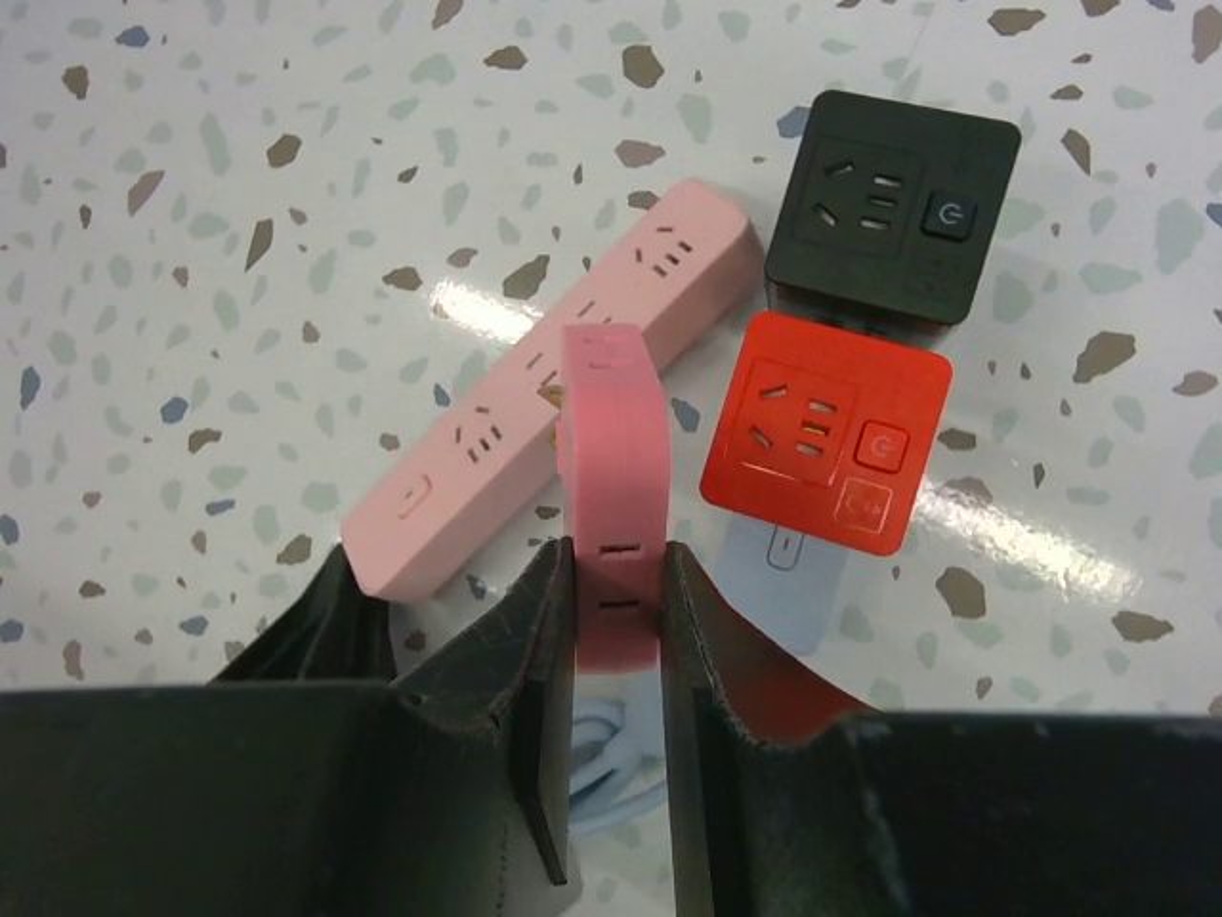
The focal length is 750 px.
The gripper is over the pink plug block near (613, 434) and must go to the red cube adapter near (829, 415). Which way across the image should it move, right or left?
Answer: Right
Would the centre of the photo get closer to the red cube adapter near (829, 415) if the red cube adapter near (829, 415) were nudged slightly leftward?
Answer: Yes
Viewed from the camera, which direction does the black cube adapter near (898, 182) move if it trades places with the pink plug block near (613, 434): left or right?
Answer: Left
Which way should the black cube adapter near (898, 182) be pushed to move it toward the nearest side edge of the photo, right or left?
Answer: Right
